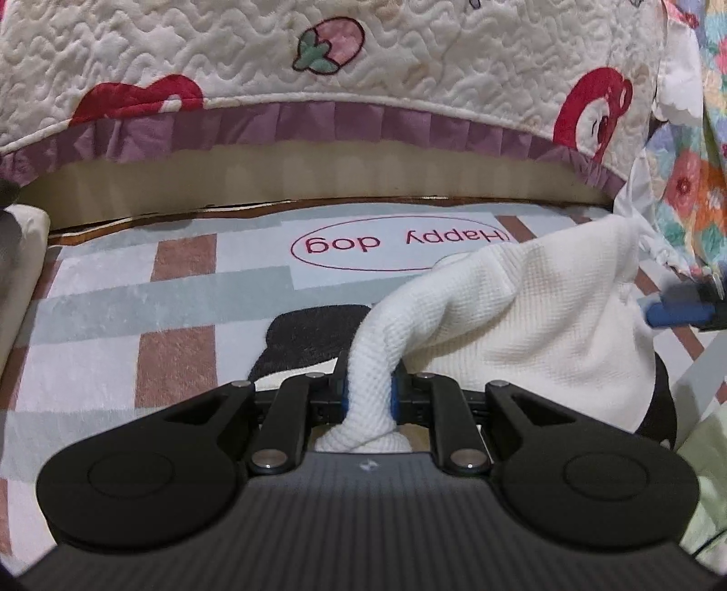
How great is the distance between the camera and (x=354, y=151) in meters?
0.389

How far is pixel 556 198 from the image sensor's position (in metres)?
0.538

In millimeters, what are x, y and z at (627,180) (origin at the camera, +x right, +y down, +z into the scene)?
(536, -209, 522)

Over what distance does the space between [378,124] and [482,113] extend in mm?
145

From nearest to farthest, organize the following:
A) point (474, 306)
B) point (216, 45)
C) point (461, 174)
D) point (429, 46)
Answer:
point (474, 306) → point (216, 45) → point (429, 46) → point (461, 174)

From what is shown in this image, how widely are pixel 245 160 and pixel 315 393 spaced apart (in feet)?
1.102

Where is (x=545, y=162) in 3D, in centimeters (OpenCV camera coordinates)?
(29.0, -19.3, 47.2)

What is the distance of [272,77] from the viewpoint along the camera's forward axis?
0.973 ft

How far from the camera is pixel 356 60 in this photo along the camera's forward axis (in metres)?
0.306

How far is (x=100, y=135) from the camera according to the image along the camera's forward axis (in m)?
0.254

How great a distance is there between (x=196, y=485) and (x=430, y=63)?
0.414m

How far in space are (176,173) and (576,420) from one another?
0.417 m

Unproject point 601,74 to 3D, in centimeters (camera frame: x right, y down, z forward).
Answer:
(36.2, -32.0, 35.3)

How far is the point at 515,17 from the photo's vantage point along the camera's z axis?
29.7 cm

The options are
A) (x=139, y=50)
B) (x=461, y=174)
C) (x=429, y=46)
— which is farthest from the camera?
(x=461, y=174)

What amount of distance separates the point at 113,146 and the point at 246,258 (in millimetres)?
197

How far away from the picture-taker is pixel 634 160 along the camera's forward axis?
49.5 centimetres

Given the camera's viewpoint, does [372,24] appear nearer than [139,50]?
No

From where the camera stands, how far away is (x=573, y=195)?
543 mm

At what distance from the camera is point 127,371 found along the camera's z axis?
21.0 cm

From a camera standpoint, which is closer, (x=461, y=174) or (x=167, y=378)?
(x=167, y=378)

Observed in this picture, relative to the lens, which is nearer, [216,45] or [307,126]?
[216,45]

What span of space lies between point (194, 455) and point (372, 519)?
0.126 feet
